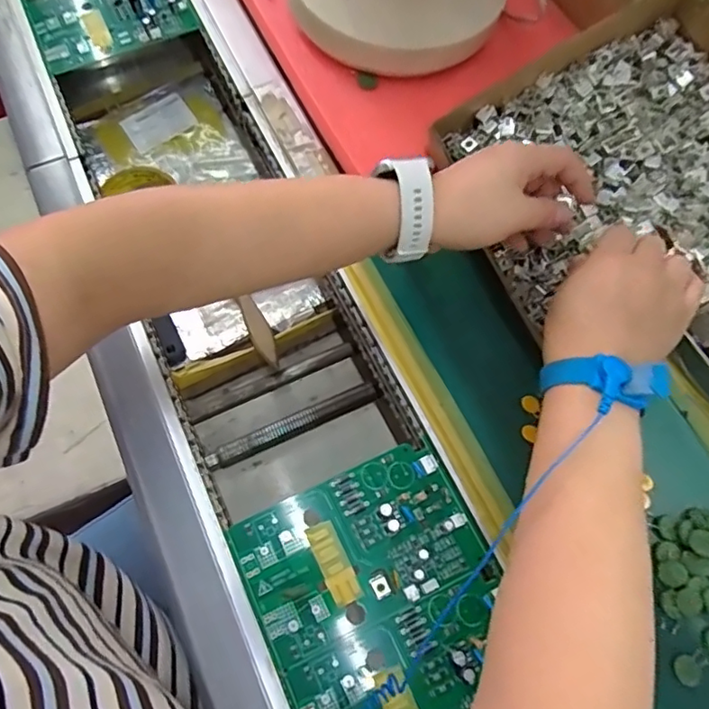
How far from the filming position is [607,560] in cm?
28.3

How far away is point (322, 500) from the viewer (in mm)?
402

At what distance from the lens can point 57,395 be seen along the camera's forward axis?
62.2cm

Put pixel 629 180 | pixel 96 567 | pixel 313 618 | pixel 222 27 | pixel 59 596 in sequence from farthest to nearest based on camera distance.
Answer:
pixel 222 27, pixel 629 180, pixel 313 618, pixel 96 567, pixel 59 596

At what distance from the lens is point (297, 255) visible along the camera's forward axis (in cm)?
35.1

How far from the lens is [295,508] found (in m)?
0.40

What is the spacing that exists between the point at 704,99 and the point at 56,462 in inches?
27.04

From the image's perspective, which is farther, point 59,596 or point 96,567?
point 96,567

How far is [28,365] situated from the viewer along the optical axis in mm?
268

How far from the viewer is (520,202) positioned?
36.2 cm

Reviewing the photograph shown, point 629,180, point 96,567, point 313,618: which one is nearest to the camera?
point 96,567

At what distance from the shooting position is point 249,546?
389 mm

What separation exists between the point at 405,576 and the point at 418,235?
9.01 inches

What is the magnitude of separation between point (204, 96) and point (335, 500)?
0.48 meters

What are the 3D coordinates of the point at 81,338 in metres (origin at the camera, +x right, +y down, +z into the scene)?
(-0.164, -0.010, 0.319)

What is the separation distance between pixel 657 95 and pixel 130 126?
504 millimetres

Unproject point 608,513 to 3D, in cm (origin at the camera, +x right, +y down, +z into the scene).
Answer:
(12.4, 7.9, 29.4)

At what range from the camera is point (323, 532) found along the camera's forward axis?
39.7 centimetres

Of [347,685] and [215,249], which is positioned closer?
[215,249]

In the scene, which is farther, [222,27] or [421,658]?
[222,27]

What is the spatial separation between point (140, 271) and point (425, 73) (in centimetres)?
33.9

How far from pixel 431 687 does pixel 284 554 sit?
0.410 feet

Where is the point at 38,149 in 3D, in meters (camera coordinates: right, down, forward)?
(-0.285, -0.183, 0.471)
